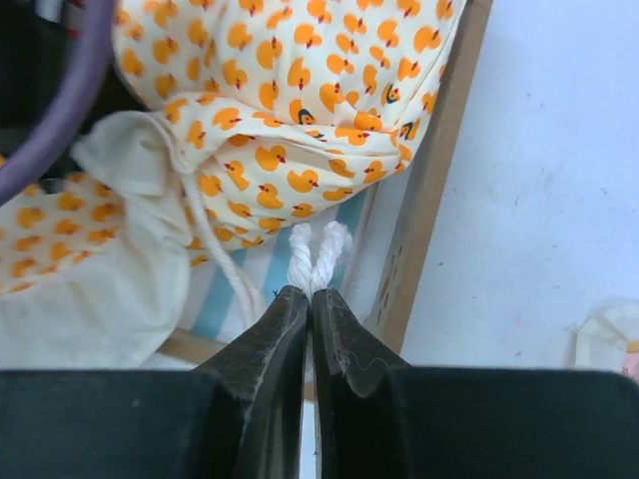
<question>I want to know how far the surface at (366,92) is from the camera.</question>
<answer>Depth: 0.238 m.</answer>
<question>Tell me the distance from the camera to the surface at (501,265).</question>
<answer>0.407 m or so.</answer>
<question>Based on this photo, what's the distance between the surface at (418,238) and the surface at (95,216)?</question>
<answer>Approximately 0.212 m.</answer>
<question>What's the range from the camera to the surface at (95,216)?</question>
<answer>0.288 m, roughly.</answer>
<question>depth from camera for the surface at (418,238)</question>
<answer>Roughly 0.259 m from the viewpoint.</answer>
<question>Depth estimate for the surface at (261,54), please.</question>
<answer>The camera is 0.239 m from the surface at (261,54).</answer>
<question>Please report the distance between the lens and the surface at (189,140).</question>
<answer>Approximately 0.239 m.</answer>
